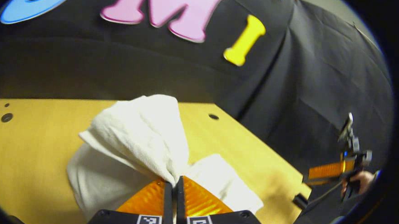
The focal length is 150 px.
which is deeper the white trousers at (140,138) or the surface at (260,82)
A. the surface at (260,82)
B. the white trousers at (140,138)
A

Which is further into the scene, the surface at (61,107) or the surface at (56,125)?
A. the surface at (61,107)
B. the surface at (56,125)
A

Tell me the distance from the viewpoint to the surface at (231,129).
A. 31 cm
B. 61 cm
B

